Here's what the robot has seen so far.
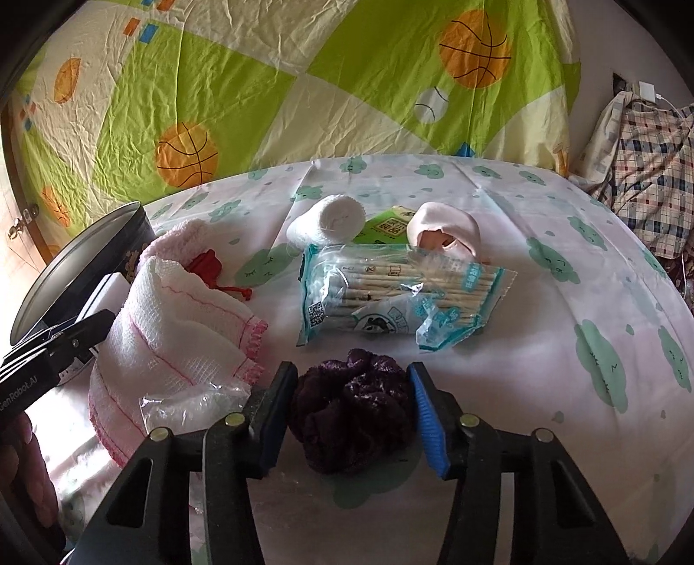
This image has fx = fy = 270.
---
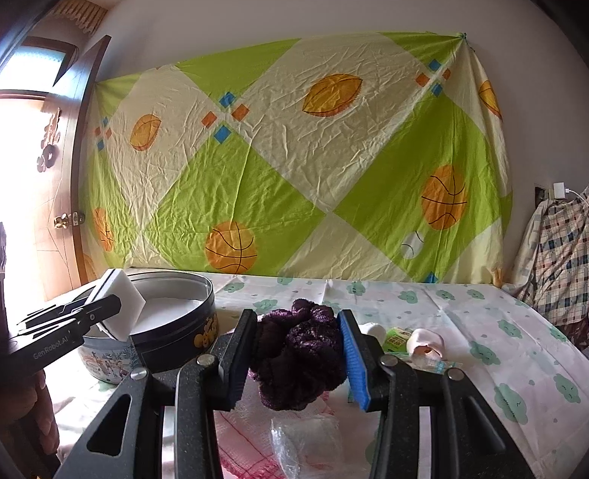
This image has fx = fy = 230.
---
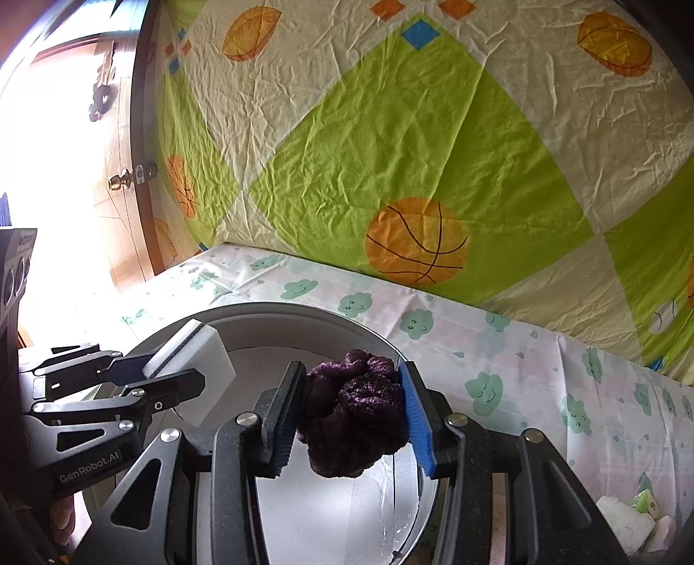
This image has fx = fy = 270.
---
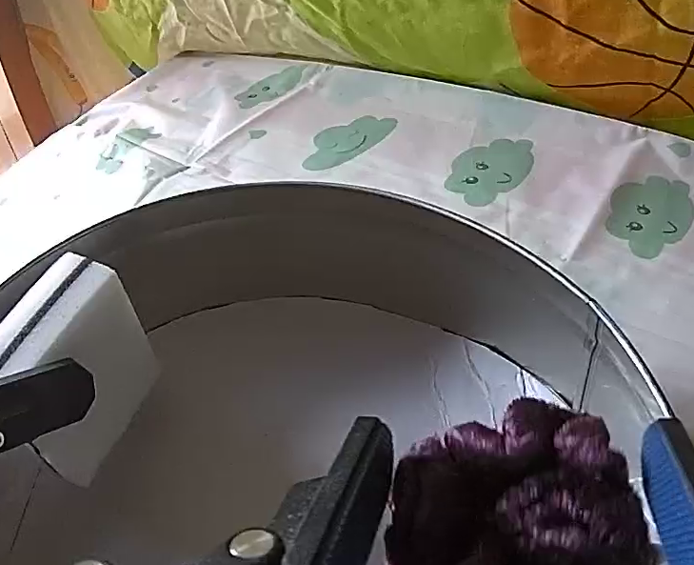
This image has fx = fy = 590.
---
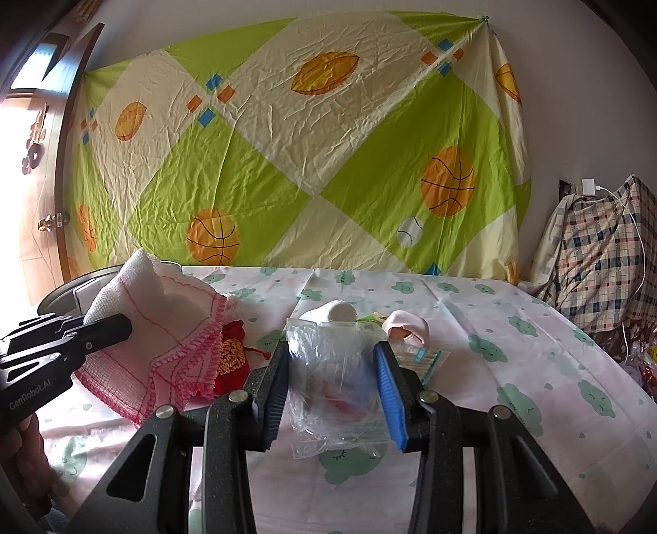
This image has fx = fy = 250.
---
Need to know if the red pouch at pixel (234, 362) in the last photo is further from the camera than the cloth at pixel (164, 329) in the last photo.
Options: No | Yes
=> Yes
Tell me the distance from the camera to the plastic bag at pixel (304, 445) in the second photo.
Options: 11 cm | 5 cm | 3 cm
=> 11 cm
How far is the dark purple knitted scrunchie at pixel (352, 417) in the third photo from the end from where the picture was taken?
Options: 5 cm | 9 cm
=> 9 cm
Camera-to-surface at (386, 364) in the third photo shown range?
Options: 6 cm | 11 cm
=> 11 cm
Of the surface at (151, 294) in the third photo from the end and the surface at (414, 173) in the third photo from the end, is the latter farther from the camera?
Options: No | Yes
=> No
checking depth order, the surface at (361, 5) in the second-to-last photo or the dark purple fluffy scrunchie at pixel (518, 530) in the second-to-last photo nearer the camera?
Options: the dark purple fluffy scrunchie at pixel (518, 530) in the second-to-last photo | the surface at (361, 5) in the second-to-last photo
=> the dark purple fluffy scrunchie at pixel (518, 530) in the second-to-last photo
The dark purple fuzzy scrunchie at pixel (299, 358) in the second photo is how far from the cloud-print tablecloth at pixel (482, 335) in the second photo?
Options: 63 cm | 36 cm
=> 36 cm
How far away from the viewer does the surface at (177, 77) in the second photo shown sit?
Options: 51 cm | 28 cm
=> 51 cm
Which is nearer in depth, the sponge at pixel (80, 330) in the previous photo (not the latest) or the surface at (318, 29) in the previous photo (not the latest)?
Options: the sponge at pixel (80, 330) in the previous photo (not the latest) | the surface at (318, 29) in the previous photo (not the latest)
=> the sponge at pixel (80, 330) in the previous photo (not the latest)
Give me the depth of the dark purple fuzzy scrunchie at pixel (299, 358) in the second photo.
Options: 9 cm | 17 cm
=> 9 cm
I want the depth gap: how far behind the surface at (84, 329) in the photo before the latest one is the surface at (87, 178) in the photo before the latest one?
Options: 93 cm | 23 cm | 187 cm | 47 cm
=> 23 cm
